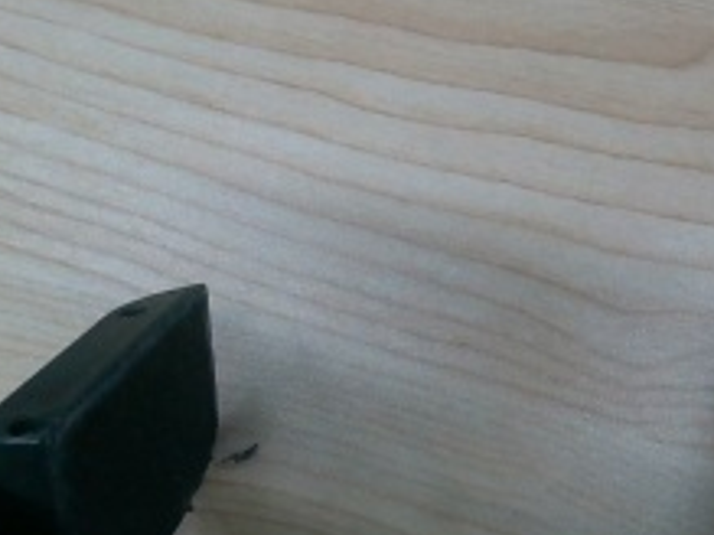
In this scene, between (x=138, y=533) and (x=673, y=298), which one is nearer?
(x=138, y=533)

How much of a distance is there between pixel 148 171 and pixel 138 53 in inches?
1.11

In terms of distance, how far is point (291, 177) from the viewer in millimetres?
127

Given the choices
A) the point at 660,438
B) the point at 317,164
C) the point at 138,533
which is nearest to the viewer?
the point at 138,533

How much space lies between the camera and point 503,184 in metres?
0.121

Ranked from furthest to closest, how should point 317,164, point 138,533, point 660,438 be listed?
point 317,164, point 660,438, point 138,533

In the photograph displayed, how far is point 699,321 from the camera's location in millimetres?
106

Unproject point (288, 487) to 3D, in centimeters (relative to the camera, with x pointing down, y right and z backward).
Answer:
(3.2, -1.0, -10.5)

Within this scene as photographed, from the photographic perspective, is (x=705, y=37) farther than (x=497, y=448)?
Yes

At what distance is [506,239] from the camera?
0.116 meters

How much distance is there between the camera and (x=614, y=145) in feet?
0.400

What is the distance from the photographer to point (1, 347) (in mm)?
120

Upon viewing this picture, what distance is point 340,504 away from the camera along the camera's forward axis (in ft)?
0.337

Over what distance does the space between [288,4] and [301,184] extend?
0.143ft

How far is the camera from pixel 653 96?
12.6 centimetres

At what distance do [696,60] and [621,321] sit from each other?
0.057 metres

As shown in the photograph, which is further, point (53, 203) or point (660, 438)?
point (53, 203)

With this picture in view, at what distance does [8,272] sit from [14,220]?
0.010 metres

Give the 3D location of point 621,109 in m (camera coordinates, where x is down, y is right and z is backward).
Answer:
(-0.029, 0.048, -0.126)

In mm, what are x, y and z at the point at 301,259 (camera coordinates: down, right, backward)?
(-1, -9, -120)

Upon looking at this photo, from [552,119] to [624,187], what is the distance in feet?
0.061

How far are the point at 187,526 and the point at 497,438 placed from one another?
0.047m

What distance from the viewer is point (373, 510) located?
0.102 m
